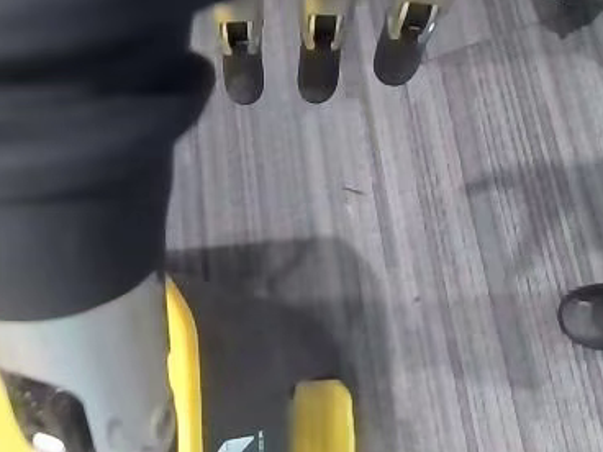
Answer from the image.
Find out if pixel [195, 182] is farther than 60 inches from the camera
=> Nope
Find out if pixel [45, 41] is farther than 0.8 inches from the camera
=> Yep
Find out if pixel [361, 392] is farther than 60 inches from the camera
=> Nope
Find out if pixel [177, 12] is farther than 3 inches from the camera
=> Nope
Find out if pixel [366, 172] is farther than 40 inches from the camera
=> Nope
Find out if pixel [292, 184] is farther than 20 inches from the camera
=> Yep
Please report the distance between the lens and pixel [441, 4]. Round it. Write numbers in words.
=> Five inches
What's the length of the vector from pixel [195, 182] to pixel [292, 184]? Round it. Write numbers in words.
=> Seven inches
